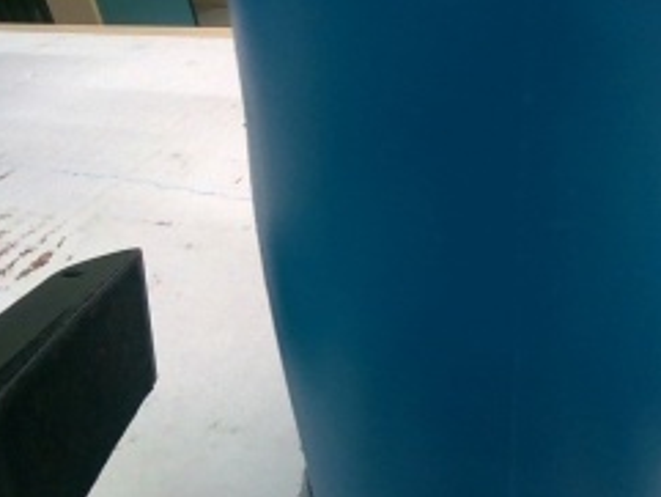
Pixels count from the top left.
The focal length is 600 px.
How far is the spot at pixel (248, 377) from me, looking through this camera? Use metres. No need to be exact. It's about 0.17 metres away.
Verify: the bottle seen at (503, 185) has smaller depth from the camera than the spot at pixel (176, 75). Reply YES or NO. YES
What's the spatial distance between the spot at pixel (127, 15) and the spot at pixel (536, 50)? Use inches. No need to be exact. Looks like 126 inches.
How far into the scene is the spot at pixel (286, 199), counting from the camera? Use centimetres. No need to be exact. Somewhere near 5 centimetres.
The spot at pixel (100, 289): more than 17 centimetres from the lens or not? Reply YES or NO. NO
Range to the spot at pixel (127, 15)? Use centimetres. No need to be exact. Somewhere near 288 centimetres.
